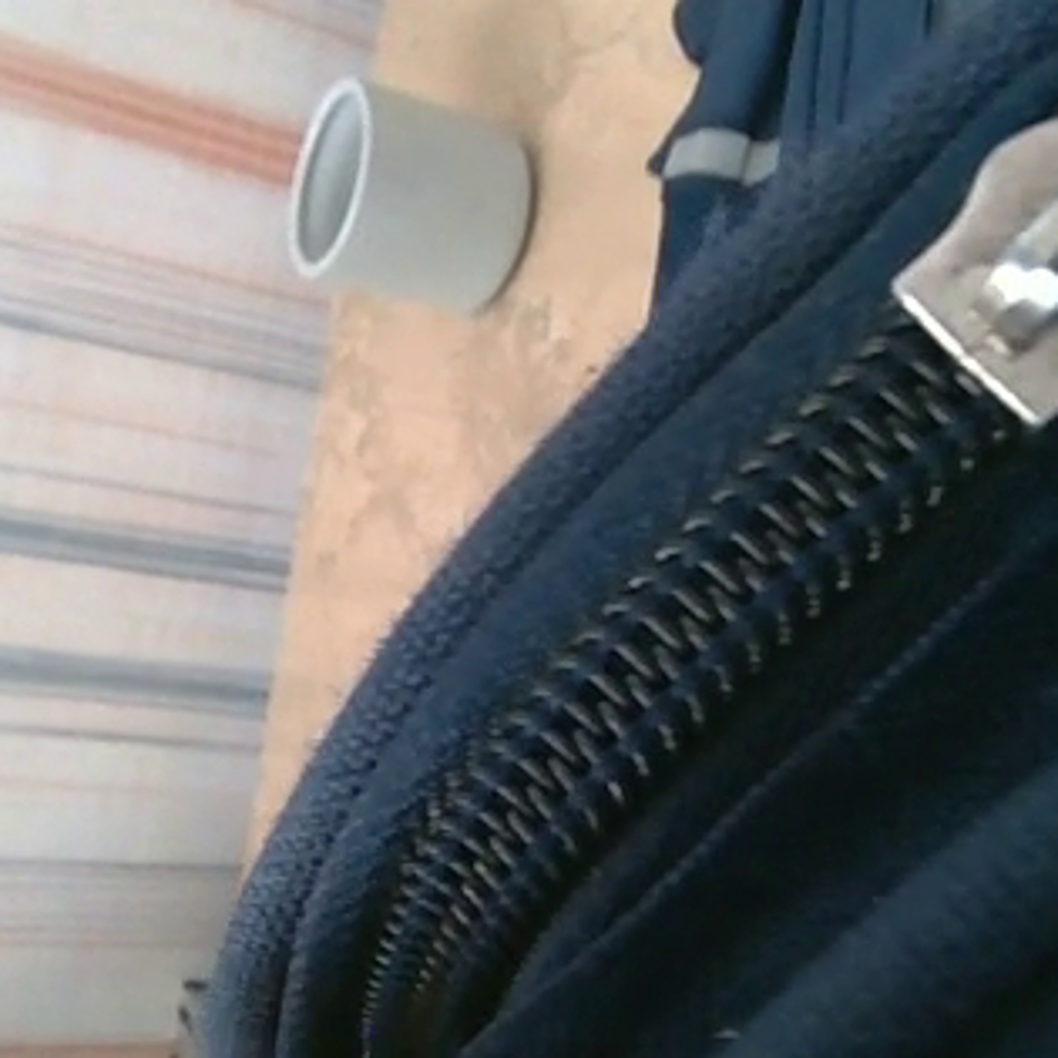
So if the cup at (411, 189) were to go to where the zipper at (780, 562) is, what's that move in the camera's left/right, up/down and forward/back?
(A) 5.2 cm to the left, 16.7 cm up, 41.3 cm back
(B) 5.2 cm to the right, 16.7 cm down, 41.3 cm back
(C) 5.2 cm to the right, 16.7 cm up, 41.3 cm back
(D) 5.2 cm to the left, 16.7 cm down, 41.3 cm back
B
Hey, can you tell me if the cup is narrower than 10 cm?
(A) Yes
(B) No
A
